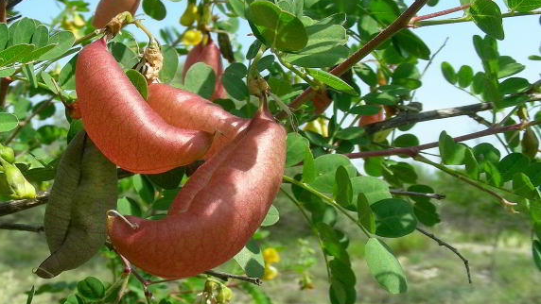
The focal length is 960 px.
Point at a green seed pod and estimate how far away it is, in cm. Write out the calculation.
Position in the image: (78, 206)
Edges: (57, 274), (93, 143)
Size in the image = √((93 − 57)² + (274 − 143)²) = 136 px
Actual size ≈ 4.1 cm
Depth = focal length × actual size ÷ size in the image = 960 × 4.1 ÷ 136 = 28.9 cm
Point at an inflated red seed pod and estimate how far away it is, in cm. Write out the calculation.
Position in the image: (211, 206)
Edges: (139, 266), (285, 142)
Size in the image = √((285 − 139)² + (266 − 142)²) = 192 px
Actual size ≈ 5.3 cm
Depth = focal length × actual size ÷ size in the image = 960 × 5.3 ÷ 192 = 26.5 cm
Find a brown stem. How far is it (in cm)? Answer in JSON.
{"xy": [406, 13], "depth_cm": 30.1}
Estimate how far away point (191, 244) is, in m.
0.262
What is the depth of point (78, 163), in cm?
29.5
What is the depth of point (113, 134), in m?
0.276
